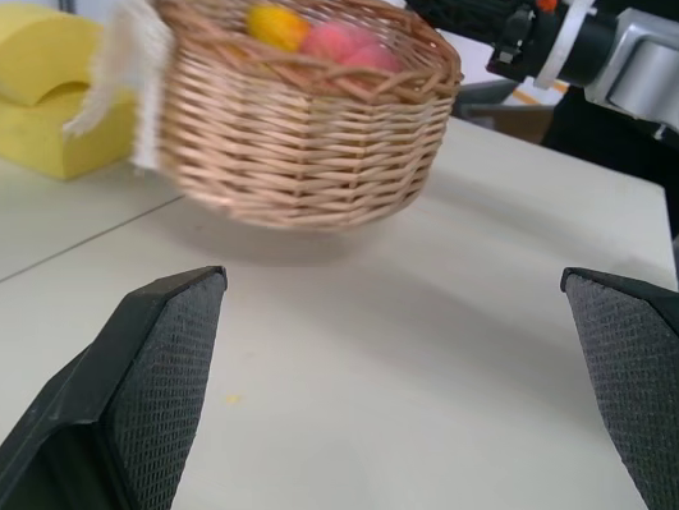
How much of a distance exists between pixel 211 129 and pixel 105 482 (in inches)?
8.61

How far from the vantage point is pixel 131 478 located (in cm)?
6.4

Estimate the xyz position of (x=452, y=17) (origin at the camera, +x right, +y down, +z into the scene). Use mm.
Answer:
(73, -154, 321)

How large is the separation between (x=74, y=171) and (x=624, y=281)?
40.3cm

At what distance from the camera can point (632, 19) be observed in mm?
293

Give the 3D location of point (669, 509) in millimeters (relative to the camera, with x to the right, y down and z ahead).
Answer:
(46, 36, 70)

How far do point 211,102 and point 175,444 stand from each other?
0.206 metres

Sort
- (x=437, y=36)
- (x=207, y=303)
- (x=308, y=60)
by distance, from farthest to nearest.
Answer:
1. (x=437, y=36)
2. (x=308, y=60)
3. (x=207, y=303)

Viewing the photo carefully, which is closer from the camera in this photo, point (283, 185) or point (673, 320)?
point (673, 320)

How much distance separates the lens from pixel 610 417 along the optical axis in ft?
0.287

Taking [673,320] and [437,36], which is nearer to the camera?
[673,320]

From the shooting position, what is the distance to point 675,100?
0.294 metres

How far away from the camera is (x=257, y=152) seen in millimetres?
257

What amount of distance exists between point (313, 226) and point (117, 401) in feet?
0.734

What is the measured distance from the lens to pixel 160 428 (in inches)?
2.82

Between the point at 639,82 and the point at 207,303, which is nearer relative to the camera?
the point at 207,303

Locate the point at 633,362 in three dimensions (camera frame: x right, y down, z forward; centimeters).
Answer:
(4.7, 1.7, 7.9)

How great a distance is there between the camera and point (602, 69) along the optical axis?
30.5 centimetres

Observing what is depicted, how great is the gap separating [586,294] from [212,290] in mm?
69

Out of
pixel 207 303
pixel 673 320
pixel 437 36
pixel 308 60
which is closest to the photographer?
pixel 673 320

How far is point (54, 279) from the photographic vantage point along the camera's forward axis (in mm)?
297

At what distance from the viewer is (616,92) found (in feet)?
1.010

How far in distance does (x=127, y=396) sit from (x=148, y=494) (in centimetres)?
1.6
